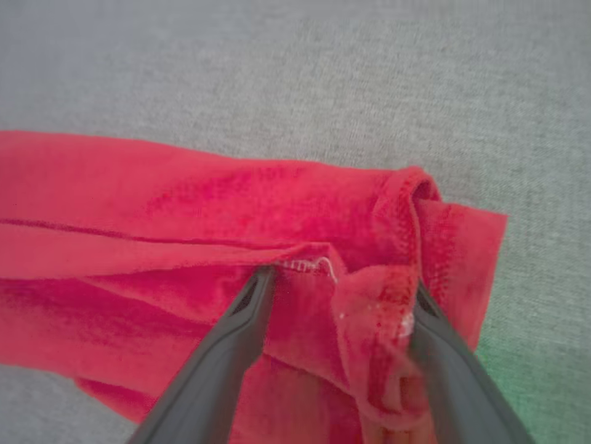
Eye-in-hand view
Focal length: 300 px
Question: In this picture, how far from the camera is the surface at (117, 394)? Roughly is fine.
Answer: Roughly 123 millimeters.

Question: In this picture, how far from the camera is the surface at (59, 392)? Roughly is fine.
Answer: Roughly 137 millimeters.

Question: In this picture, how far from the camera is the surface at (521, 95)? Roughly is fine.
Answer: Roughly 130 millimeters.

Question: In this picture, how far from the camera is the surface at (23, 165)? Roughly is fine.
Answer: Roughly 163 millimeters.

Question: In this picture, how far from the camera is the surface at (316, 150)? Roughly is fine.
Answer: Roughly 141 millimeters.

